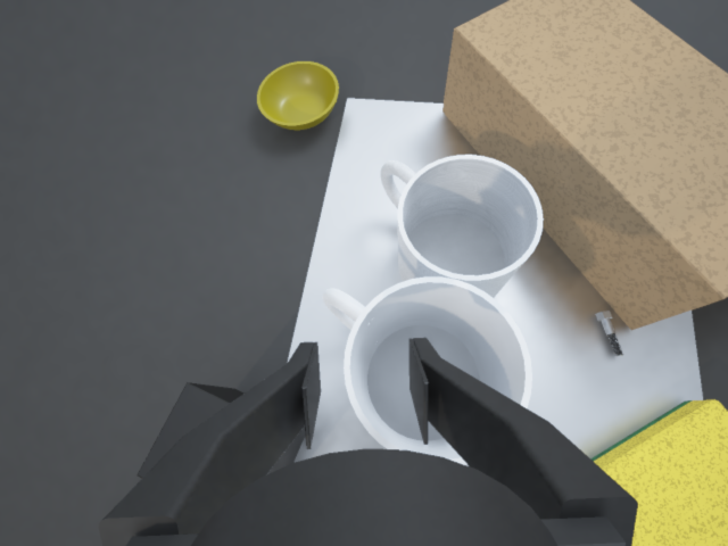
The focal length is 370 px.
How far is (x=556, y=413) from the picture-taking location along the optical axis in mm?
262

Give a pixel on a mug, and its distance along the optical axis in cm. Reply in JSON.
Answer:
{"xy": [452, 331], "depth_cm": 27.6}

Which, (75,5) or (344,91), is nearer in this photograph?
(344,91)

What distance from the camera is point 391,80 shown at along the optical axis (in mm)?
384

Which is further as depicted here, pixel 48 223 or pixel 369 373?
pixel 48 223

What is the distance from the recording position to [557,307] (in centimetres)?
28.7

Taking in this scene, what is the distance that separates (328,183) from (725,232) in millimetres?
280

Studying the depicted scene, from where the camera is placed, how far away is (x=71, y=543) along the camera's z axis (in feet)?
0.861

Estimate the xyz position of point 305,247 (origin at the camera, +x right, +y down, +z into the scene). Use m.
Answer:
(-0.052, -0.023, 0.326)

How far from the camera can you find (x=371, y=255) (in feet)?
1.038

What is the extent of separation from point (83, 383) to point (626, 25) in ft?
1.631

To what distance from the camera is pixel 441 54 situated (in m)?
0.390

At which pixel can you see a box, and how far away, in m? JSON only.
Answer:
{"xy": [605, 142], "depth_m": 0.235}

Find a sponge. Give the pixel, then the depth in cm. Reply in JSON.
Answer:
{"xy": [676, 476], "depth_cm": 22.1}

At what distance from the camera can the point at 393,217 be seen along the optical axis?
0.327 meters

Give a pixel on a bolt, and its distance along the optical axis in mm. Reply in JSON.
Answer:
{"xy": [610, 331], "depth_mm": 271}

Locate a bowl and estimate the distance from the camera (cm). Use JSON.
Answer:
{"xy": [298, 94], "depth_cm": 38.3}

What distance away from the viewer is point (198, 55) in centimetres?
42.2

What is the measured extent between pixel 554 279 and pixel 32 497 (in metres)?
0.430

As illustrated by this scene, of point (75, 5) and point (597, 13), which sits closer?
point (597, 13)

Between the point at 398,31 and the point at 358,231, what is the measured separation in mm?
247

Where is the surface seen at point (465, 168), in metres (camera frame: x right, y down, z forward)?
(0.071, -0.072, 0.257)
